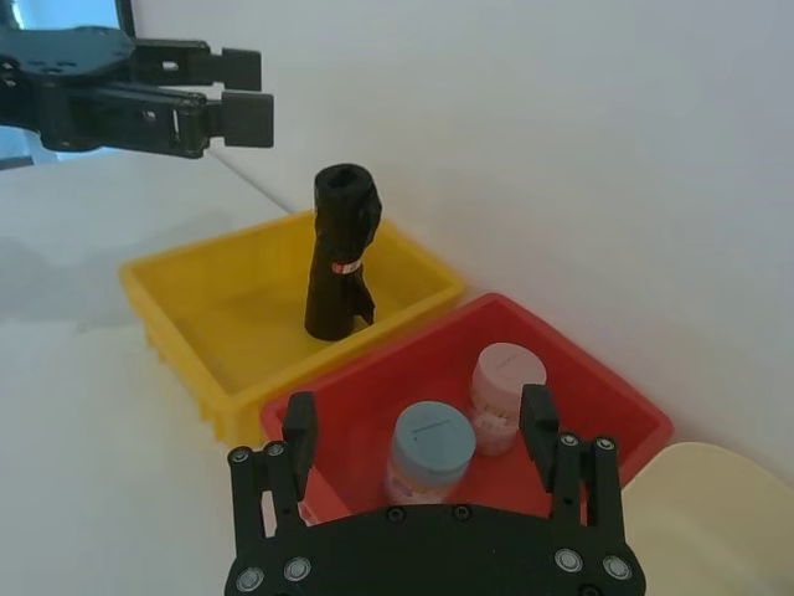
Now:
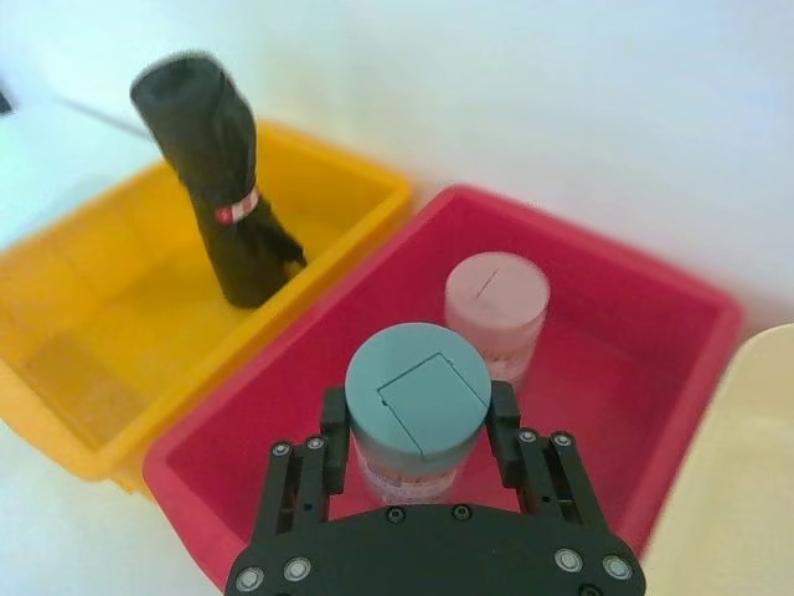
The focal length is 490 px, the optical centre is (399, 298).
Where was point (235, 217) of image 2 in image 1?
[343, 272]
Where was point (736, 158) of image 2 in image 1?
[684, 324]
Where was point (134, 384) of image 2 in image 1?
[226, 369]
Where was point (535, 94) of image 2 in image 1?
[565, 249]
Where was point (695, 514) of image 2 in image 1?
hidden
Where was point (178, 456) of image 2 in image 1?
[281, 415]
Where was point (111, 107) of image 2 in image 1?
[238, 162]
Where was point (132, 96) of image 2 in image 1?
[315, 181]
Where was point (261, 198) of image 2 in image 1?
[361, 265]
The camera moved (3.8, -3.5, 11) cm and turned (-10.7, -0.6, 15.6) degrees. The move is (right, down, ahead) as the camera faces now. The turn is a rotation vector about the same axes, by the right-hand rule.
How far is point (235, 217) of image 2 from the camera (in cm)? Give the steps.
Match in image 1: (343, 272)
Lens distortion: small
Without the rotation = (343, 272) rotated by (10.7, 0.6, -15.6) degrees = (329, 195)
Parallax in x = 329 - 235 = 94 px
Pixels from centre = 329 - 399 = -70 px
Depth = (focal length × move right - pixels from centre × move ahead) / parallax = (490 × 3.8 - (-70) × 11) / 94 = (1862 - (-770)) / 94 = 2632 / 94 = 28.0 cm
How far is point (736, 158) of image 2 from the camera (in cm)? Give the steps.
Match in image 1: (684, 324)
Lens distortion: small
Without the rotation = (684, 324) rotated by (10.7, 0.6, -15.6) degrees = (681, 152)
Parallax in x = 681 - 736 = -55 px
Pixels from centre = 681 - 399 = 282 px
Depth = (focal length × move right - pixels from centre × move ahead) / parallax = (490 × 3.8 - 282 × 11) / (-55) = (1862 - 3102) / (-55) = -1240 / (-55) = 22.5 cm
